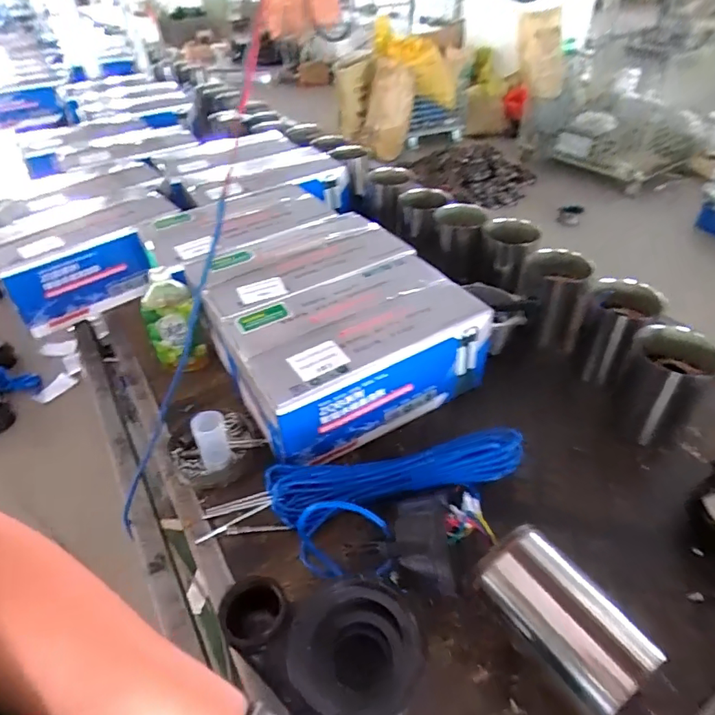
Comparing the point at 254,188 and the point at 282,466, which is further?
the point at 254,188

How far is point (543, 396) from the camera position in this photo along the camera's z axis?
922 millimetres

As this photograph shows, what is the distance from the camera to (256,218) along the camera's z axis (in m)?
1.108

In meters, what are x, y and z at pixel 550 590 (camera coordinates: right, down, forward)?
(0.211, 0.255, 0.548)

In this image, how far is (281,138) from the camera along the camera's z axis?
60.44 inches

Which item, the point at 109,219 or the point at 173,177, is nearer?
the point at 109,219

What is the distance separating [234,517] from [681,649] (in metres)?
0.595

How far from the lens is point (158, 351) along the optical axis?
96.5cm

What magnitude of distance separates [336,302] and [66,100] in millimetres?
1915

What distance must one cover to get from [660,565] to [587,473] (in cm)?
15.6

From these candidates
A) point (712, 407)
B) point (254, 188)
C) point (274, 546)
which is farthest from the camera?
point (254, 188)

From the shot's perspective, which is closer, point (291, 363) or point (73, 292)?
point (291, 363)

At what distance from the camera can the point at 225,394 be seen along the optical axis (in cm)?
94.9

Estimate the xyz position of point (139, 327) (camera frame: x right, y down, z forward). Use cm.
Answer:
(-54.5, -7.5, 125.0)

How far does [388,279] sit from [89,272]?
26.78 inches

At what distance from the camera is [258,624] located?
57.9 cm

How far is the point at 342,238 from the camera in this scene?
3.374 ft

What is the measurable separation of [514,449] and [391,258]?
430 mm

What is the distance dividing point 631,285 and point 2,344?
2473 millimetres

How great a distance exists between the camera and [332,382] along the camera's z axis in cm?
72.2

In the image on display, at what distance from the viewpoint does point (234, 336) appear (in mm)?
806

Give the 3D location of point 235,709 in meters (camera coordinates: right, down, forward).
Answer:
(-0.079, 0.228, 0.323)

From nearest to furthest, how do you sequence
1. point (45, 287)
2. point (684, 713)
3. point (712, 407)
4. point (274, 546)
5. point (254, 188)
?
point (684, 713)
point (274, 546)
point (712, 407)
point (45, 287)
point (254, 188)
